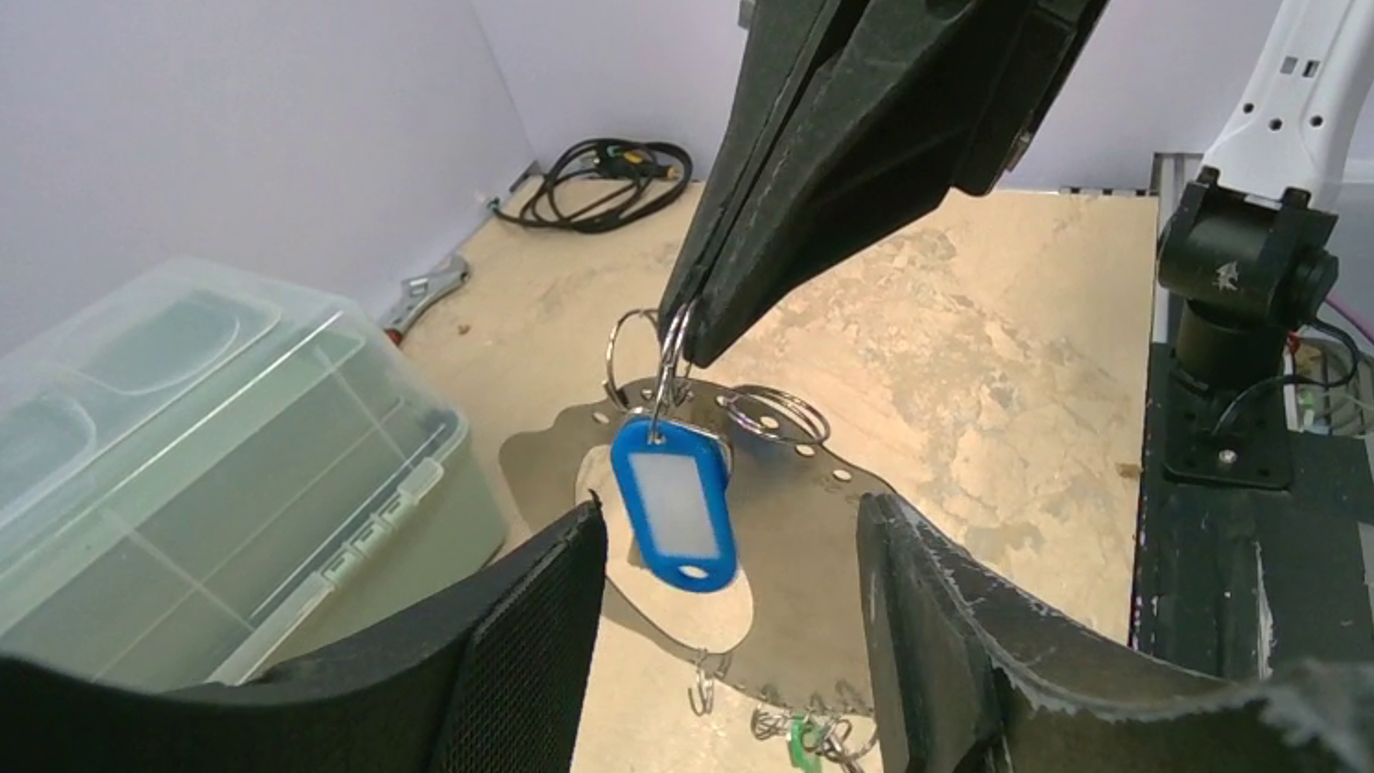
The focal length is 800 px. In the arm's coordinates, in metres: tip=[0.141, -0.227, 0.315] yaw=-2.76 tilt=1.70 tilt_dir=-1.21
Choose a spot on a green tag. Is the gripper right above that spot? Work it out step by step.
Green tag: pixel (799, 753)
Where the gripper would land: below the picture
Error right in the picture ≈ -0.043 m
Error up in the picture ≈ 0.087 m
Picture right, in the arm's axes = (cos(yaw), sin(yaw)) = (cos(-2.76), sin(-2.76)) = (-0.928, -0.372)
Picture up, in the arm's axes = (-sin(yaw), cos(yaw)) = (0.372, -0.928)
Move = error right × picture right + error up × picture up = -0.043 × (-0.928, -0.372) + 0.087 × (0.372, -0.928) = (0.072, -0.065) m
Goal = tip + move = (0.141, -0.227) + (0.072, -0.065) = (0.213, -0.292) m
Distance to move = √(0.072² + (-0.065)²) = 0.097 m
Lined up (within 0.02 m)? 0.097 ≥ 0.02, so no
